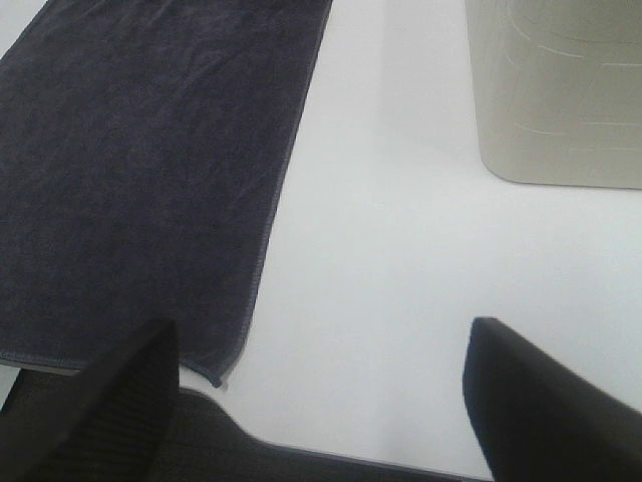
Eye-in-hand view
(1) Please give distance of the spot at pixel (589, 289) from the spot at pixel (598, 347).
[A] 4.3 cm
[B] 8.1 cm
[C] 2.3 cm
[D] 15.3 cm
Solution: [A]
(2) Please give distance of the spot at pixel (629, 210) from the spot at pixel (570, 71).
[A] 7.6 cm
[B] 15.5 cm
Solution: [B]
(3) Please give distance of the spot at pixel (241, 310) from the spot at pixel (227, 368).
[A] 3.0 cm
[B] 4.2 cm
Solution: [B]
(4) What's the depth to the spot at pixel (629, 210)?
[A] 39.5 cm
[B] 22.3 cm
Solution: [A]
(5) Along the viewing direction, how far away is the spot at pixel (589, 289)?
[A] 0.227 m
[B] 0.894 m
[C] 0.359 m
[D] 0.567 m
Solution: [C]
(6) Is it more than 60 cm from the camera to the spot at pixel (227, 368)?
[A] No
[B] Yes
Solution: [A]
